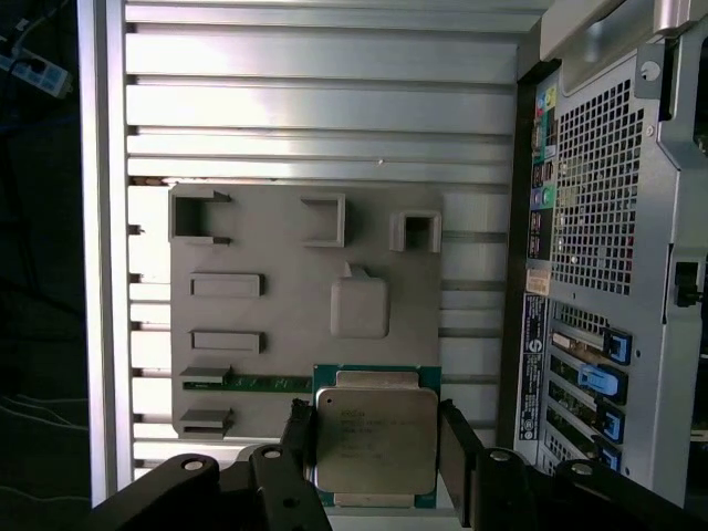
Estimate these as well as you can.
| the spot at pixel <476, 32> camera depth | 342 mm |
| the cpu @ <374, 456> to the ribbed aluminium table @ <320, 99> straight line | 283 mm |
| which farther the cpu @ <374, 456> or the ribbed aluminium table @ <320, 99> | the ribbed aluminium table |
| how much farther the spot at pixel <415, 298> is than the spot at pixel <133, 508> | 274 mm |
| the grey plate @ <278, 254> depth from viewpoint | 351 mm |
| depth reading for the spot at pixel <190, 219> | 335 mm |
